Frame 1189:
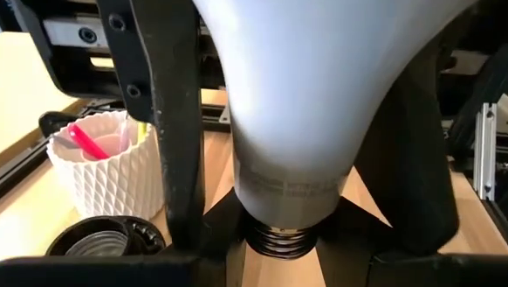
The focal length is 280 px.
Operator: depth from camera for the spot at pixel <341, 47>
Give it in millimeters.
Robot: ~50 millimeters
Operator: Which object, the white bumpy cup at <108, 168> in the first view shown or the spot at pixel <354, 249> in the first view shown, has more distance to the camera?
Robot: the white bumpy cup at <108, 168> in the first view shown
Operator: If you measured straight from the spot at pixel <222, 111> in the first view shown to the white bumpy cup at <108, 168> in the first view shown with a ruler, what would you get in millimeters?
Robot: ~309 millimeters
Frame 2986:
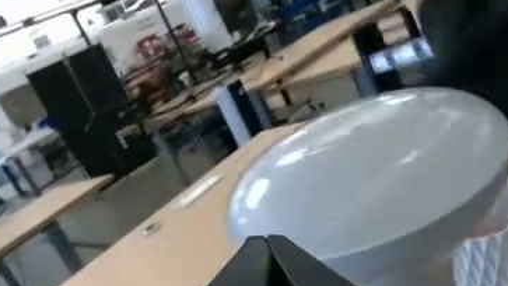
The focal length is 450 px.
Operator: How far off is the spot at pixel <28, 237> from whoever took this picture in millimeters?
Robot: ~2029 millimeters
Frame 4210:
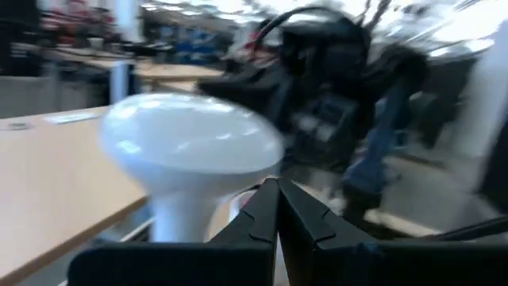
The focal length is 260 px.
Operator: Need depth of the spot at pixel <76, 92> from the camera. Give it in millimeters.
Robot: ~3017 millimeters
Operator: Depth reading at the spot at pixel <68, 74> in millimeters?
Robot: ~2926 millimeters
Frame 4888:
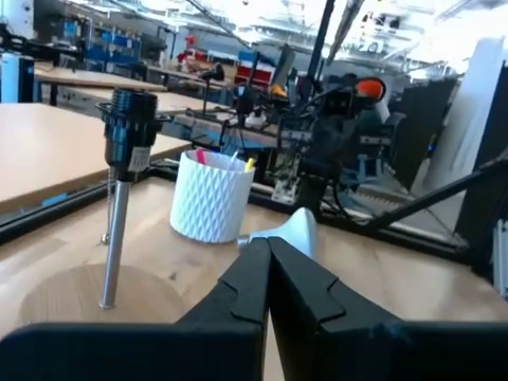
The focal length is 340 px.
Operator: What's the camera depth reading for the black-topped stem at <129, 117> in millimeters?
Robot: ~240 millimeters
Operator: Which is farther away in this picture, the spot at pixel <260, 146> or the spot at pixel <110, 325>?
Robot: the spot at pixel <260, 146>
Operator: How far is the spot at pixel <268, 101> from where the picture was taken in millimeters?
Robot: ~2658 millimeters
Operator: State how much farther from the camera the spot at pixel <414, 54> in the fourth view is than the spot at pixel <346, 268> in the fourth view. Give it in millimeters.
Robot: ~4287 millimeters
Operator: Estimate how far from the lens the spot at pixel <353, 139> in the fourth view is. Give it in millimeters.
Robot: ~540 millimeters
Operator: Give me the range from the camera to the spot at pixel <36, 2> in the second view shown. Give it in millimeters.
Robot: ~4488 millimeters
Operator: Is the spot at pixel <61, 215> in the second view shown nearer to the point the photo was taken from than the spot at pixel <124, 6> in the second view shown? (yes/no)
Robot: yes
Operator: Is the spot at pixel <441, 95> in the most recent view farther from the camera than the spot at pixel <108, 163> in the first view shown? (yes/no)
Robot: yes
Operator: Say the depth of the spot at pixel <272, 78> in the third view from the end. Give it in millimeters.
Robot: ~2562 millimeters
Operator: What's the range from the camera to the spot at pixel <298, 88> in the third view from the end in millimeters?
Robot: ~2463 millimeters
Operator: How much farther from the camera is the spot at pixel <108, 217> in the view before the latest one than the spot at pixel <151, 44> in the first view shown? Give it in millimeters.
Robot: 478 millimeters
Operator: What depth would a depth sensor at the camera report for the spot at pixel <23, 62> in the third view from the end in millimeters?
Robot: ~4438 millimeters
